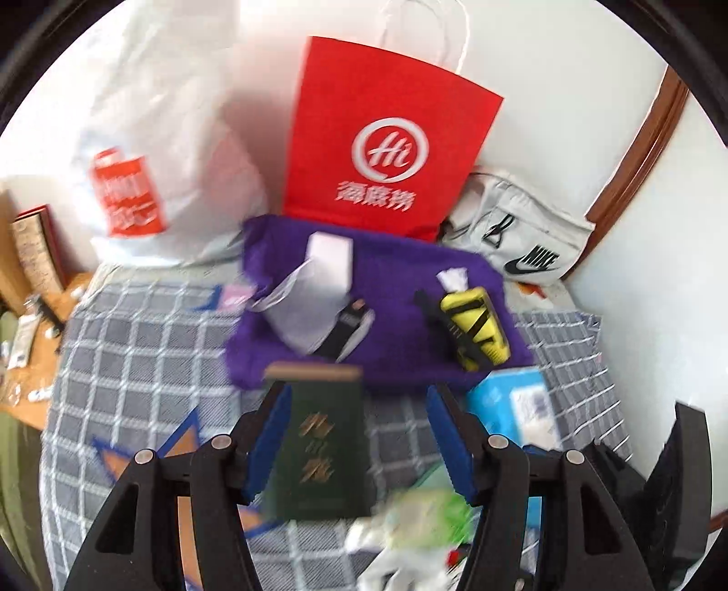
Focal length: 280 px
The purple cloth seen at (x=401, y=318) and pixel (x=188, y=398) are 25.3 centimeters apart.
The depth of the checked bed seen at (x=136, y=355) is 22.2 centimeters.
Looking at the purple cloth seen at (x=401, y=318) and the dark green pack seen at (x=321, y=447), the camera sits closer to the dark green pack.
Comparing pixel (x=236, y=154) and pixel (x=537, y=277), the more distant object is pixel (x=537, y=277).
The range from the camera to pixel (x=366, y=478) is 17.3 centimeters.
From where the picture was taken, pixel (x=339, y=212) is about 34.5 centimeters away.
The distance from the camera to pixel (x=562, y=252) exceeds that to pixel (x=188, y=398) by 20.1 centimeters.
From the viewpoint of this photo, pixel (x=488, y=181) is 34.2 centimeters away.
